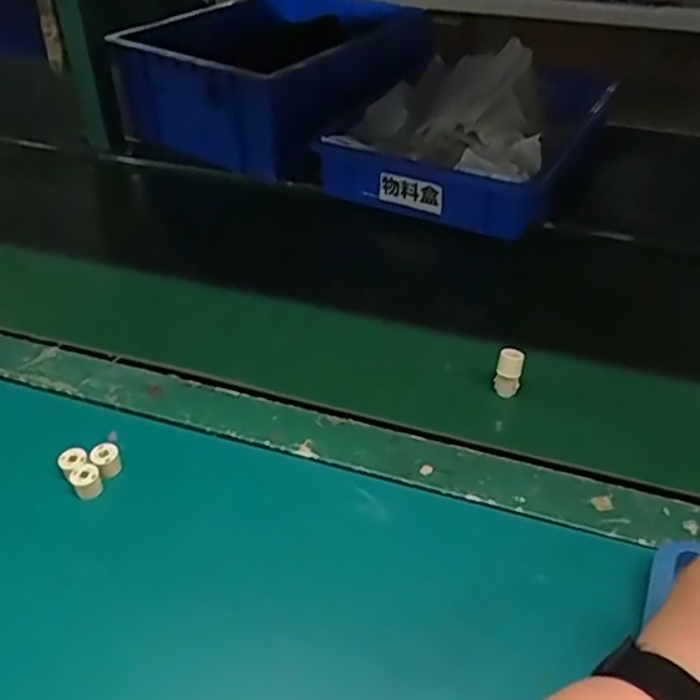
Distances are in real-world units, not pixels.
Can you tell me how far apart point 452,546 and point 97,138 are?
0.762 m

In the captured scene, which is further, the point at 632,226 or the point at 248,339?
the point at 632,226

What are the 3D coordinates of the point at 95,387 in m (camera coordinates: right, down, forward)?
(-0.217, 0.032, 0.597)

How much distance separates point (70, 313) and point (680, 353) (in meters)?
0.752

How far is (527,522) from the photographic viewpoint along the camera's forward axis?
0.495 meters

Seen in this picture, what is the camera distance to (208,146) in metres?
0.930

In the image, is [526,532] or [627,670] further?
[526,532]

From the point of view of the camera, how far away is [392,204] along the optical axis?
0.822 m

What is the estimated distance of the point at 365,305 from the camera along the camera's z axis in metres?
0.880

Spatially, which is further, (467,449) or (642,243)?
(642,243)

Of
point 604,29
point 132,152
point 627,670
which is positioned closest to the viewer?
point 627,670

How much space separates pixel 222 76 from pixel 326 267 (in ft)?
0.858

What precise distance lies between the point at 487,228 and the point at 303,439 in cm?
39.5

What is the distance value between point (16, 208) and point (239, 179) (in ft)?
4.387

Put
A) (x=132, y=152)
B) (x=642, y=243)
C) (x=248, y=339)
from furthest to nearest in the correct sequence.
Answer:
(x=132, y=152), (x=642, y=243), (x=248, y=339)

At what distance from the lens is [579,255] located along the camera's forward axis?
84.2 cm

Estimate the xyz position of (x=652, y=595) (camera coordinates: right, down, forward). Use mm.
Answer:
(186, 151, 430)

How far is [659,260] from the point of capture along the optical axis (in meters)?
0.785

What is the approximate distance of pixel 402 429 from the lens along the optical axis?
566mm

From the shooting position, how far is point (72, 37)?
0.887m

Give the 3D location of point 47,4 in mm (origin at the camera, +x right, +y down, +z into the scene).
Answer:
(-373, -426, 863)

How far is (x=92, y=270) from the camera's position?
70.8cm

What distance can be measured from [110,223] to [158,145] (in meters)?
0.130
